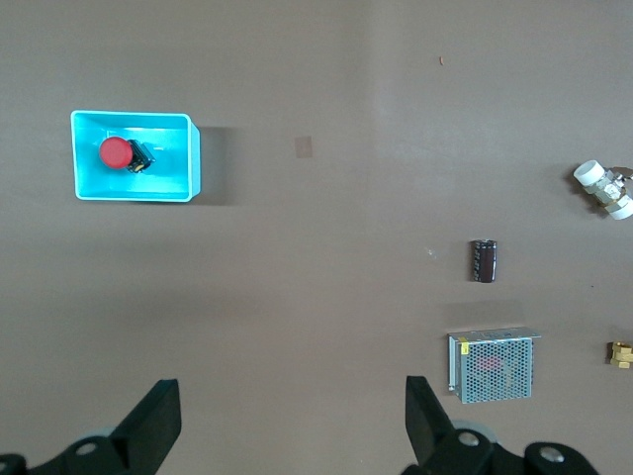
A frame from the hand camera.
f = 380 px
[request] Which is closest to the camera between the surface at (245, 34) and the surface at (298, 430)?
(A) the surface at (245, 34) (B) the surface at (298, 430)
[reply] A
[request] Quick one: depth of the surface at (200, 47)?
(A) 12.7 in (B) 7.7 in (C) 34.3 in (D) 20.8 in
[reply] D
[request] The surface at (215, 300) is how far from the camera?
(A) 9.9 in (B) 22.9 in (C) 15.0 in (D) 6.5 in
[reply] B
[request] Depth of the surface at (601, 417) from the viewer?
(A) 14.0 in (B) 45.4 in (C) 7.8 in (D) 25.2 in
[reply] D
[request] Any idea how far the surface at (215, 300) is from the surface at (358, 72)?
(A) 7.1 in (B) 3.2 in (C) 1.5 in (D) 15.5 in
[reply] D
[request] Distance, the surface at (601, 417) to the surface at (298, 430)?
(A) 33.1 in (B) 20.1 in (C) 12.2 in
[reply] B
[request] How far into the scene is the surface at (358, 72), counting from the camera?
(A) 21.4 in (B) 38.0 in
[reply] A
